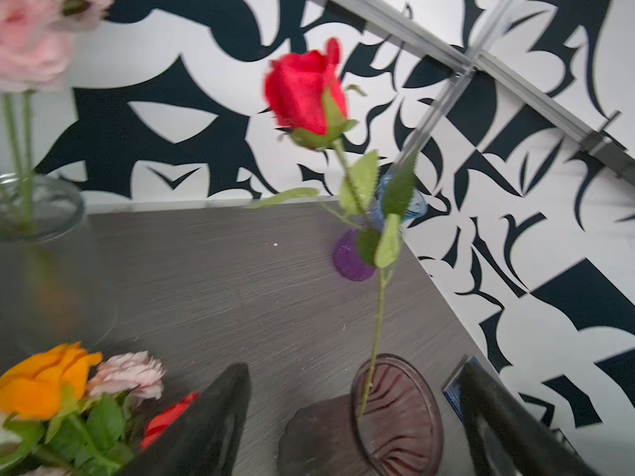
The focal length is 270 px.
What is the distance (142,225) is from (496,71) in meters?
0.783

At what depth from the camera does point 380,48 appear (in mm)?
505

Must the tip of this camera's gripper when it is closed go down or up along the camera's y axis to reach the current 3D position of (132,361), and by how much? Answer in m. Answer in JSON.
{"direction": "down", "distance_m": 0.081}

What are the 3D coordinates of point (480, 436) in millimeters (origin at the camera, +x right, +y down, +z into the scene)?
(50, 56, 77)

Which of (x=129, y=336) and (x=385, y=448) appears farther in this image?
(x=129, y=336)

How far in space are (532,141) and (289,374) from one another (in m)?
0.664

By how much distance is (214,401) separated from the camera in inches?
3.13

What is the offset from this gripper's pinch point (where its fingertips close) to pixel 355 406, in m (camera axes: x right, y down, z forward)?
(0.024, 0.091, 0.142)

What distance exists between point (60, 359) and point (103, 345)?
8.0 centimetres

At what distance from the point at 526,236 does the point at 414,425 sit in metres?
0.528

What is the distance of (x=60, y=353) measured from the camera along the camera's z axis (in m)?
0.303

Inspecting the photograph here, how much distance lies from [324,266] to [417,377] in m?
0.345

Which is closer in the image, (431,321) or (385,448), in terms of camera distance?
(385,448)

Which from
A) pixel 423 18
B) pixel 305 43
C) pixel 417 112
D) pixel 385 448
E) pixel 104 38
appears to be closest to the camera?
pixel 385 448

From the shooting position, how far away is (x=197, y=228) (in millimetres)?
532

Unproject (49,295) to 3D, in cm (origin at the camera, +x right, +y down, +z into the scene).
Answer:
(-25.4, 5.1, 29.5)

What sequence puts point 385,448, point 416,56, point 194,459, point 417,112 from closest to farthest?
point 194,459 → point 385,448 → point 416,56 → point 417,112

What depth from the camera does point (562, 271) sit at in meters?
0.514

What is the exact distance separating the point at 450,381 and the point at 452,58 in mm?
662

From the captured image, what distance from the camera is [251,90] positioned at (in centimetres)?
47.2

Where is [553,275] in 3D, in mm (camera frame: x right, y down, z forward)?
(524, 78, 528)

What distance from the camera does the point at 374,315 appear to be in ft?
1.850

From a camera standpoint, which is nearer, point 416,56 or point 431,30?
point 431,30

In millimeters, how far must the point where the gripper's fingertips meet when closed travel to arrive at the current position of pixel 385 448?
226

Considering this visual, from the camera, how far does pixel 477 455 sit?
0.079 meters

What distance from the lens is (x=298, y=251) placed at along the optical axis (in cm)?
59.2

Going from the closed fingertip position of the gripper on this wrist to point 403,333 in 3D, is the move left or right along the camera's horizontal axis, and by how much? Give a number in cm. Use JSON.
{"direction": "right", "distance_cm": 17.8}
